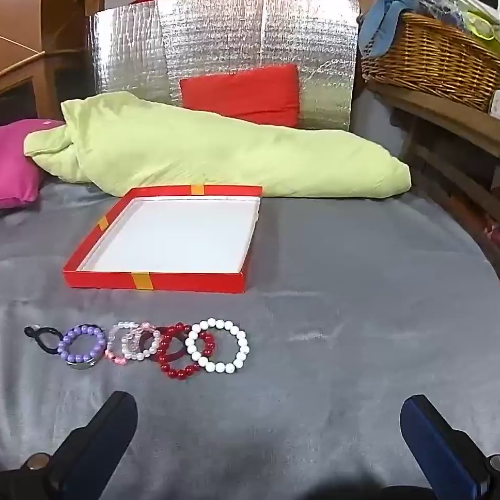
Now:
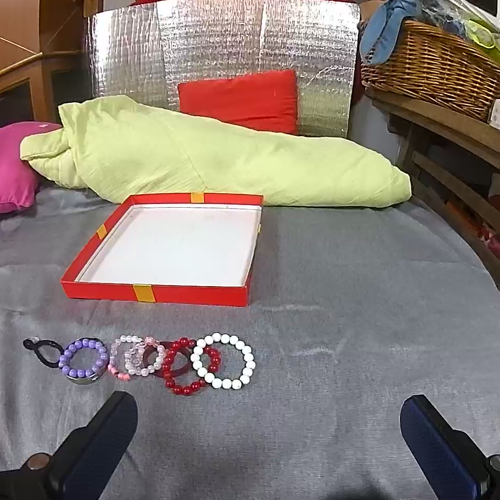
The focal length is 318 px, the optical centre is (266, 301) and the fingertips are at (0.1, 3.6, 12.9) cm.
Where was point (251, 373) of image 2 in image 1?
[245, 357]
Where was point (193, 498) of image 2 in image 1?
[186, 482]
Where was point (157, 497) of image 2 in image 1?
[151, 481]
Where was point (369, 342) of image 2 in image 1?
[367, 328]
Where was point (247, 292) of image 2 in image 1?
[243, 278]
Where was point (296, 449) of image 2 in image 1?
[290, 434]
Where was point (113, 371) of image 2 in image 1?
[110, 356]
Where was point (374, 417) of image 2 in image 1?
[370, 402]
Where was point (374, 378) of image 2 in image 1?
[371, 364]
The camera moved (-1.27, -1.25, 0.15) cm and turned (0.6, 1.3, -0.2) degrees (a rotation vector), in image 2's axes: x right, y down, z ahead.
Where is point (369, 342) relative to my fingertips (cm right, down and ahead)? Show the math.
Match in image 1: (367, 328)
Lens distortion: too large to triangulate
Depth by eye ~ 35.1 cm
Right of the camera ~ 11.9 cm
Down from the camera ~ 4.8 cm
Offset = (right, down, depth) - fingertips = (11.9, 4.8, 35.1) - (0.1, 3.6, 12.9) = (11.8, 1.2, 22.2) cm
Is that point where the fingertips would close? no
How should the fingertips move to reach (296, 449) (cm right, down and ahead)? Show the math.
Match in image 1: (290, 434)
Lens distortion: too large to triangulate
Depth by eye ~ 26.6 cm
Right of the camera ~ 2.8 cm
Down from the camera ~ 13.5 cm
Offset = (right, down, depth) - fingertips = (2.8, 13.5, 26.6) - (0.1, 3.6, 12.9) = (2.7, 9.9, 13.7) cm
Is that point where the fingertips would close? no
